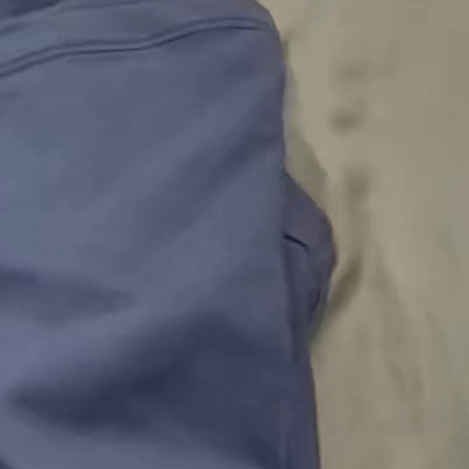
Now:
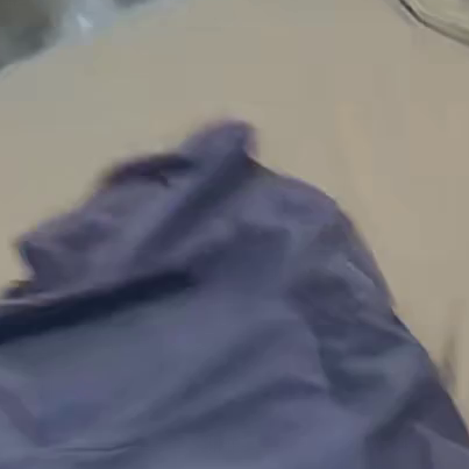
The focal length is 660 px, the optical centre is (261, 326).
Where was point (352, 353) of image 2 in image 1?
out of view
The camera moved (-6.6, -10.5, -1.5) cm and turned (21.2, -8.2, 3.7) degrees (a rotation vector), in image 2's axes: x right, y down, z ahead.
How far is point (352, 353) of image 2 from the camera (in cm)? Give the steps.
In image 1: out of view, so can't triangulate
Depth by eye ≈ 29.7 cm
